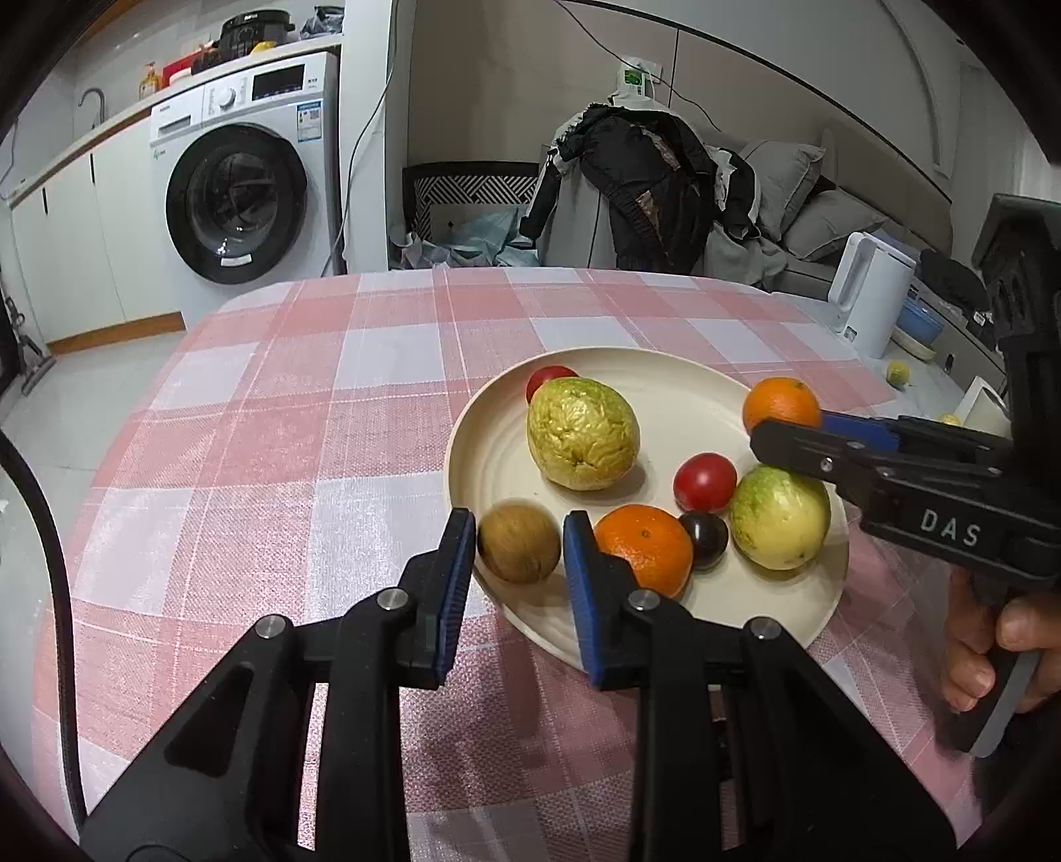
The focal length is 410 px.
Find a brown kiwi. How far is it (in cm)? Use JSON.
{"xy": [519, 541], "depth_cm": 11.4}
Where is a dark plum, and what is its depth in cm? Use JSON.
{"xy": [707, 538], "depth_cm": 14.7}
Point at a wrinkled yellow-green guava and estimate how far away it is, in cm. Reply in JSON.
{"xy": [584, 435], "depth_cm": 15.7}
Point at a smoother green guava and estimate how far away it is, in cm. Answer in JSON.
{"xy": [780, 518], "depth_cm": 13.3}
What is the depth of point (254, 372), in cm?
23.9
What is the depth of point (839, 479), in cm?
11.4
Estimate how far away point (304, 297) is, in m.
0.328
